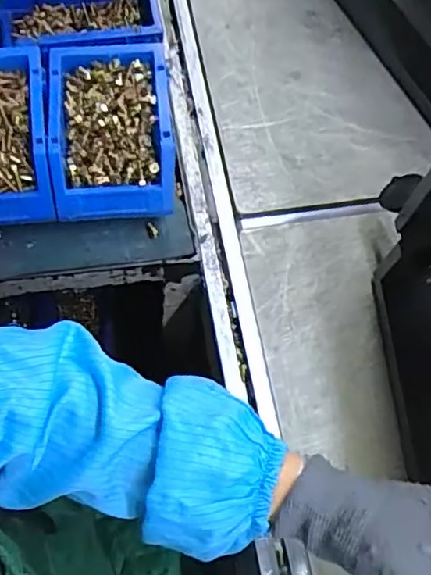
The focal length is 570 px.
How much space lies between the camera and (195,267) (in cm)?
54.2

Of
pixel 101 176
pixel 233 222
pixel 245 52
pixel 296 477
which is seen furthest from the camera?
pixel 245 52

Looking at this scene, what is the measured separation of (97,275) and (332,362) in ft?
0.75

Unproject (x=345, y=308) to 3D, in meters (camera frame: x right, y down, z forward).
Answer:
(0.119, 0.021, 0.547)

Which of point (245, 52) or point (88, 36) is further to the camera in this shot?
point (245, 52)

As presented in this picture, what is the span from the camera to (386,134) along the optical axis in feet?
2.08

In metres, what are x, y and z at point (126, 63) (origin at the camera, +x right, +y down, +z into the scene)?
(-0.083, -0.203, 0.536)

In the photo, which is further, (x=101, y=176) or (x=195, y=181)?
(x=195, y=181)

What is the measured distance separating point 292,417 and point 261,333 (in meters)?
0.08

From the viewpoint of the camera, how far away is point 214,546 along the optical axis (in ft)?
1.10

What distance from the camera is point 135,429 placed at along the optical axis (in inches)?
13.23

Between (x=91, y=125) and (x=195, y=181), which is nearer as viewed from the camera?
(x=91, y=125)

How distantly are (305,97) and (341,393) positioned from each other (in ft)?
1.07

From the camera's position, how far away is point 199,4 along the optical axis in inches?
27.12

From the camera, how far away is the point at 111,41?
53.7cm

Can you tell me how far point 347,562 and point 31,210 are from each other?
37.3cm

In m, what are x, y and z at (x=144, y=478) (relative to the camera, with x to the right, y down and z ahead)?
(-0.045, 0.119, 0.347)

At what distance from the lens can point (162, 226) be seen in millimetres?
538

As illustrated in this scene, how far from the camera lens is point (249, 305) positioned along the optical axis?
54.1 cm

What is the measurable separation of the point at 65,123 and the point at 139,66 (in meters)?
0.09

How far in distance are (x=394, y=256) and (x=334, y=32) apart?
12.24 inches

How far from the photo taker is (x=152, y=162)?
0.51 meters

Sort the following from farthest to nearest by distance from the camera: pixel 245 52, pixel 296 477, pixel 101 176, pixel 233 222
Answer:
pixel 245 52 → pixel 233 222 → pixel 101 176 → pixel 296 477
